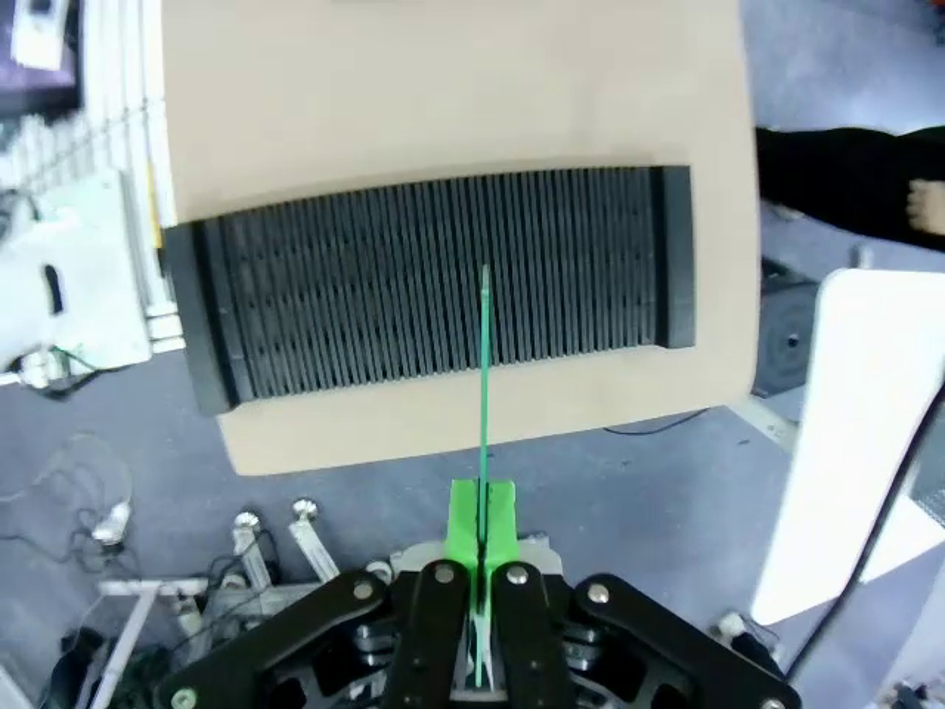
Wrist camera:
The slotted rack at 327,296 appears at a camera distance of 18.1 inches.
The slotted rack at 327,296 is approximately 7.0 inches in width.
